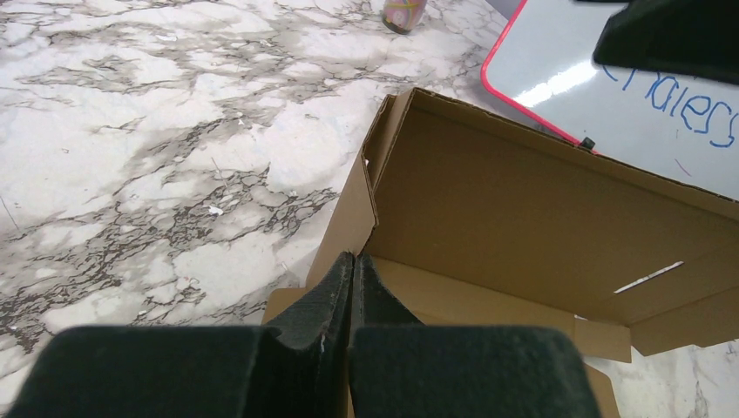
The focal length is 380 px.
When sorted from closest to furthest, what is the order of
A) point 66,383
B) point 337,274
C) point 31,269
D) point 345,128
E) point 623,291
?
1. point 66,383
2. point 337,274
3. point 31,269
4. point 623,291
5. point 345,128

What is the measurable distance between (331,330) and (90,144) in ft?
0.79

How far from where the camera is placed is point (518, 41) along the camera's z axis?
0.44 metres

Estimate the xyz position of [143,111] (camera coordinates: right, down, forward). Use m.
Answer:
(-0.161, -0.071, 0.263)

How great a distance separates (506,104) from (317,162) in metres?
0.30

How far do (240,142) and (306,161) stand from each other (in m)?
0.05

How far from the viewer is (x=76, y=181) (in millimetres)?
217

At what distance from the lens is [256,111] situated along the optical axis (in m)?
0.31

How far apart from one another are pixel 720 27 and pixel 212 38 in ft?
1.15

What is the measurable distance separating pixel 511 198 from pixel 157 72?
27.5 cm

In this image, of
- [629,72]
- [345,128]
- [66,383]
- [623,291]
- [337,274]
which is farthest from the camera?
[629,72]

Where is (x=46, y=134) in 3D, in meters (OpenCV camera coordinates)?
(-0.198, -0.048, 0.227)

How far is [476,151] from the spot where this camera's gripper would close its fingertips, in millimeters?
78

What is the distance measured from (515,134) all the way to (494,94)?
0.31 m

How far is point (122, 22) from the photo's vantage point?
30.7 cm

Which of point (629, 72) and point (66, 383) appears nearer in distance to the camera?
point (66, 383)

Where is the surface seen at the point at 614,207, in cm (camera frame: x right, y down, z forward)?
(12.4, -0.3, 19.2)

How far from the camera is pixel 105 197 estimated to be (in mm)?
219

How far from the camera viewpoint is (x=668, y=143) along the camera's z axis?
0.44 metres

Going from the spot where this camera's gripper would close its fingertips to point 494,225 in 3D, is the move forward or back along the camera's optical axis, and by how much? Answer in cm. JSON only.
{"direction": "forward", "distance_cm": 6.7}

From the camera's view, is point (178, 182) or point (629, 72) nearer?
point (178, 182)

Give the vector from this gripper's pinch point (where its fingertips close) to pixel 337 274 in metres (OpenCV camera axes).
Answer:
(-0.004, 0.000, -0.033)

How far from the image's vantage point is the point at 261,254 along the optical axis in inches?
9.26

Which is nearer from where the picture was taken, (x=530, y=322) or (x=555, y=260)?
(x=555, y=260)

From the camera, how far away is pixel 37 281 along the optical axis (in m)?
0.18

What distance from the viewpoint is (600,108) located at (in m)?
0.44

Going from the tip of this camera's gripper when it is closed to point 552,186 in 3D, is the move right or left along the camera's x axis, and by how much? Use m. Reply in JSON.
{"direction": "right", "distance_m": 0.097}
